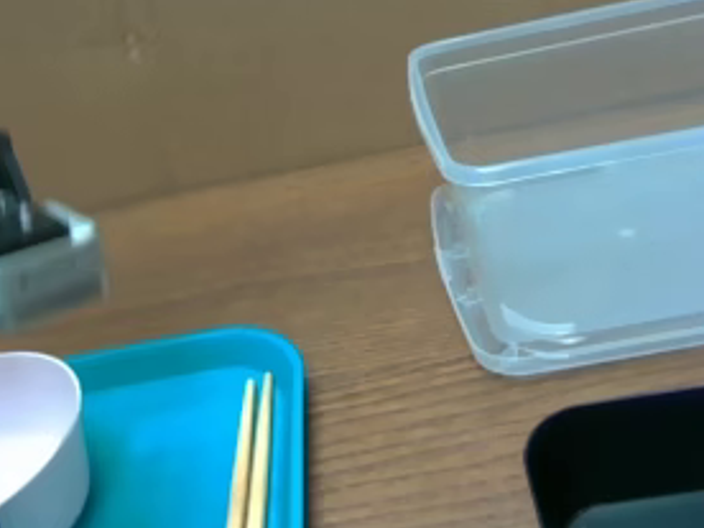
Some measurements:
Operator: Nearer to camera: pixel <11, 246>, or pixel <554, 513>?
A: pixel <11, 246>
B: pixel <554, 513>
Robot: A
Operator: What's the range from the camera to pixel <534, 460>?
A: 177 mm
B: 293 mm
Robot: B
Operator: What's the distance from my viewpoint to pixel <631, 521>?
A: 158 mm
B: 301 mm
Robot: B
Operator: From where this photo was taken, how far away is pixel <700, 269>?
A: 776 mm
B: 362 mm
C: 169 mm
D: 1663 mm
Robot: B
